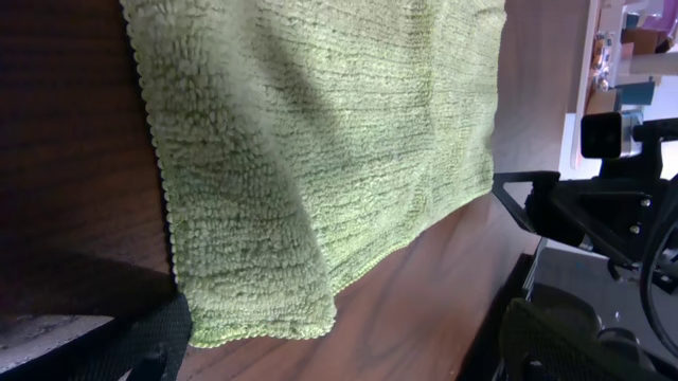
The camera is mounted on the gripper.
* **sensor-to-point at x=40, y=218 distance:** 6.9 cm.
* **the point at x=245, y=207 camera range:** 9.9 cm.
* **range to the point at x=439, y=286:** 26.4 cm.
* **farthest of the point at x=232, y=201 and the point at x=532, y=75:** The point at x=532, y=75.
